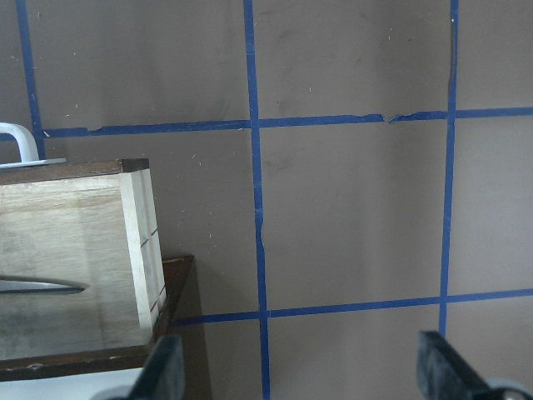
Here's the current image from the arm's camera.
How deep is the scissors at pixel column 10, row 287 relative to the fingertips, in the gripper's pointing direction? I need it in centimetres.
The scissors at pixel column 10, row 287: 15.7cm.
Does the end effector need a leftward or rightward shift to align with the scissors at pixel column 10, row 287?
Should be left.
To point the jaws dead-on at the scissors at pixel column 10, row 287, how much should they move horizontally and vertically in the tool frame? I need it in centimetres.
It's 22.9cm left and 3.1cm down in the gripper's frame.
